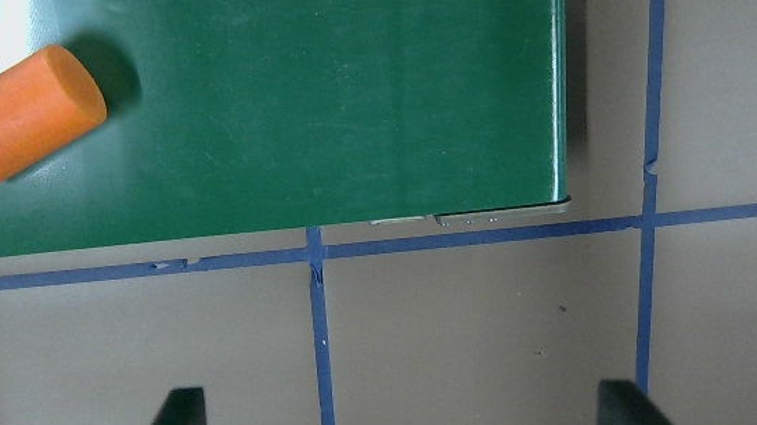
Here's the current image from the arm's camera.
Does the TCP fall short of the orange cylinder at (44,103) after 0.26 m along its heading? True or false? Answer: False.
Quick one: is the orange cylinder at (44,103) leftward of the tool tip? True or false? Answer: True.
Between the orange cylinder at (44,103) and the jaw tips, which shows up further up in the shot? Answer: The orange cylinder at (44,103).
